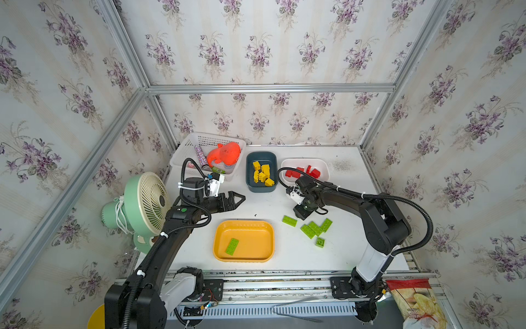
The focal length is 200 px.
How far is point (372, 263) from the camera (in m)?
0.580
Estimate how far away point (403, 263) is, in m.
0.822
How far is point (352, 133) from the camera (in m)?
1.238
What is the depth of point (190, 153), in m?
1.146
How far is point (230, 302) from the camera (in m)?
0.720
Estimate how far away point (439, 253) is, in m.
0.774
